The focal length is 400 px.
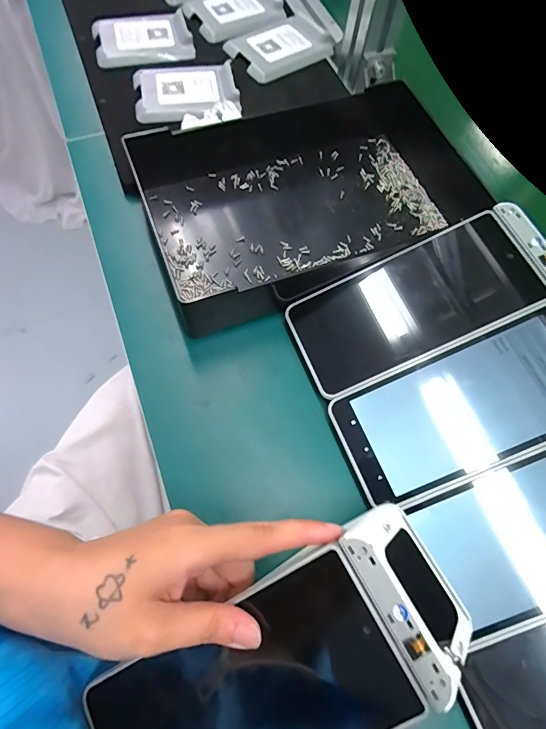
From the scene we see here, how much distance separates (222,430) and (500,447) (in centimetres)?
18.3

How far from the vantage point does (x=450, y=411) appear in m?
0.265

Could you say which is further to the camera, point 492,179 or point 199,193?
point 492,179

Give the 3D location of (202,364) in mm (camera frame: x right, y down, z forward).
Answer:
(-54, 0, 302)

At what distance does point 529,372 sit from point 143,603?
0.259 metres

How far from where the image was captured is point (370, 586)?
0.619ft

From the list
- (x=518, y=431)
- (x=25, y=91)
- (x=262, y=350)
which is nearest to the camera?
(x=518, y=431)

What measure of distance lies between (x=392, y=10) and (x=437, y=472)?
1.366 ft

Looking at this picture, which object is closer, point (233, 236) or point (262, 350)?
point (262, 350)

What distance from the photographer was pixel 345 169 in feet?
1.234

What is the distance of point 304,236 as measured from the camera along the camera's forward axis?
342mm

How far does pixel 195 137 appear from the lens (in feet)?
1.102

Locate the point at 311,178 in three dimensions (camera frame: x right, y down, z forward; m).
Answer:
(0.036, -0.174, 0.372)

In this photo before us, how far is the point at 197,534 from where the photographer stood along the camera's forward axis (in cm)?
19.6

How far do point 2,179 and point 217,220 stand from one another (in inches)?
54.90

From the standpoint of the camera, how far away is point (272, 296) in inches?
12.25

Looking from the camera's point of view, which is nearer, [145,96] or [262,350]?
[262,350]

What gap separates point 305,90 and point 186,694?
53.7 cm

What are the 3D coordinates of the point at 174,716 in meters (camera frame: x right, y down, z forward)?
(-0.057, 0.205, 0.231)

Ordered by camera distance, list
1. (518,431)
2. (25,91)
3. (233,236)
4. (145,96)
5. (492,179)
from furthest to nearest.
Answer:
(25,91)
(492,179)
(145,96)
(233,236)
(518,431)

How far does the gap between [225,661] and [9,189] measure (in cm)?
155.6

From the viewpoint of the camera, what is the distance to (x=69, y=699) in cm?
20.2

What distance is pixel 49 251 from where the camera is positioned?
1.295 metres
